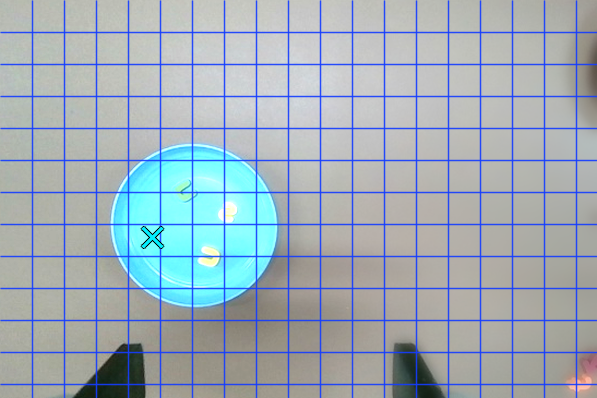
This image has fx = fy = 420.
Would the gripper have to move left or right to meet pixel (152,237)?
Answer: left
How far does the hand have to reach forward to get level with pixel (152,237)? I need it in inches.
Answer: 14.1 in
